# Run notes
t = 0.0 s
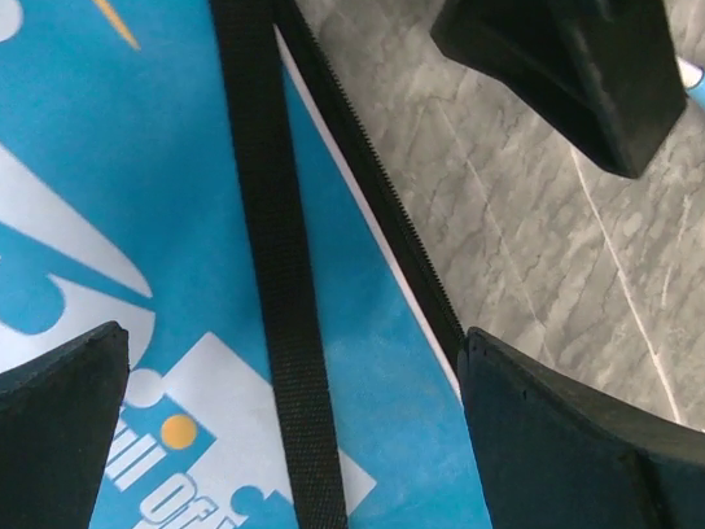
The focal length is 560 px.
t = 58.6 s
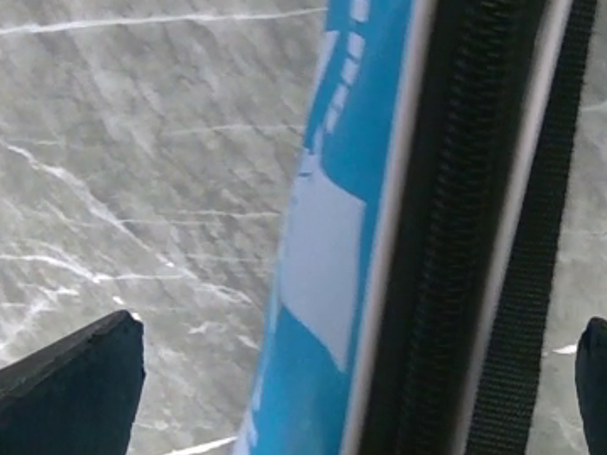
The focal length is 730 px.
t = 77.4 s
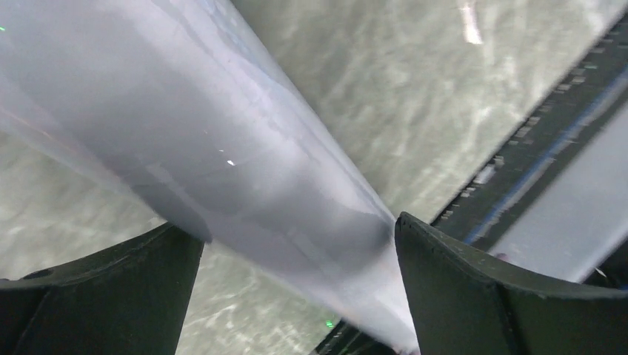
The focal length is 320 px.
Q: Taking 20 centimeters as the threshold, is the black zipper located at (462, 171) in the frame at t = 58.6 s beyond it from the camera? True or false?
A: false
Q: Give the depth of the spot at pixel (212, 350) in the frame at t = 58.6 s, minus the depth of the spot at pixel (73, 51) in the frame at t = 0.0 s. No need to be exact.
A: 17 centimeters
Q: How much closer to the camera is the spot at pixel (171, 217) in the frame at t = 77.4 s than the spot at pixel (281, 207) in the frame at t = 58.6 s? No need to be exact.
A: 16 centimeters
